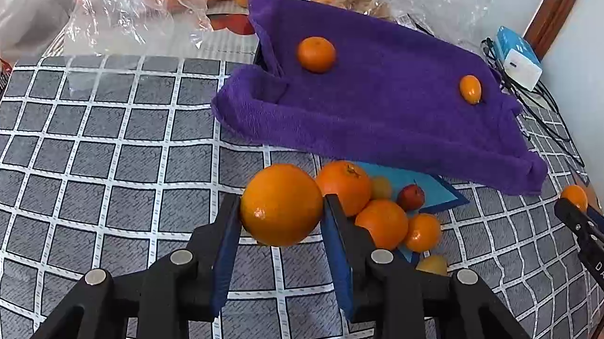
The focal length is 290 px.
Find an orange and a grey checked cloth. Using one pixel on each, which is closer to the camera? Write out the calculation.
Orange: at (280, 204), depth ≈ 10.2 cm
Grey checked cloth: at (105, 159), depth ≈ 20.5 cm
Depths: 10.2 < 20.5
Closer to the camera: orange
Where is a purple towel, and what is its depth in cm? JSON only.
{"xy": [391, 105], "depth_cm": 29.6}
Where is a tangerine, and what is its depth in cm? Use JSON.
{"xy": [383, 216], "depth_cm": 18.8}
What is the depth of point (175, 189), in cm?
20.0
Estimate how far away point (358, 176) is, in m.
0.197
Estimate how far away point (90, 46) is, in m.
0.257
